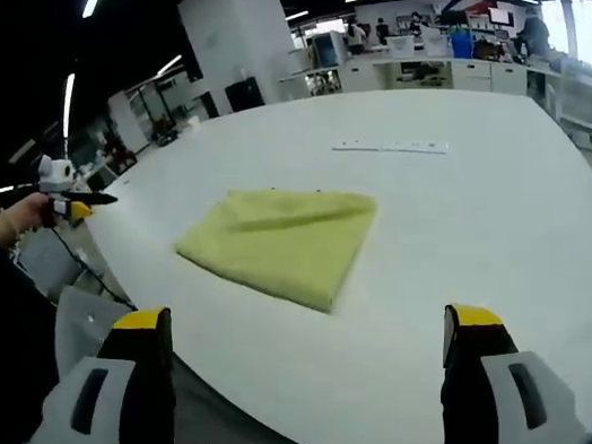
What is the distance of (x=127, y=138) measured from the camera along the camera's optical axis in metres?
4.566

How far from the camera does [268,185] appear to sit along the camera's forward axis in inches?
22.10

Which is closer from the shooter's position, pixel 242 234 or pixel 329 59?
pixel 242 234

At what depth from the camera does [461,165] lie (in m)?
0.395

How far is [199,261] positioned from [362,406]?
14.26 inches

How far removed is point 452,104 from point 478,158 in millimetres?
401

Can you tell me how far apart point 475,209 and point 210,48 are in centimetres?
351.9

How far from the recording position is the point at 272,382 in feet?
0.754

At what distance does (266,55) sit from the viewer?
250.6cm

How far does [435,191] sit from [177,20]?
4082 millimetres

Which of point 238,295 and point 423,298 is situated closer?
point 423,298

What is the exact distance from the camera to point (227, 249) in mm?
429

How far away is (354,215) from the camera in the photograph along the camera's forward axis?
1.265 feet

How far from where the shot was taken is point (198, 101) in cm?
340.1

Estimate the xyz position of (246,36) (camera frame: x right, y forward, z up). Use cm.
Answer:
(-62.7, 220.9, 221.3)

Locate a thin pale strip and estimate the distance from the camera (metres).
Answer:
(391, 146), 0.530 metres

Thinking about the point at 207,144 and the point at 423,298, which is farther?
the point at 207,144

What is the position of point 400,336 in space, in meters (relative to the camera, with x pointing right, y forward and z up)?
(0.113, 0.225, -0.128)
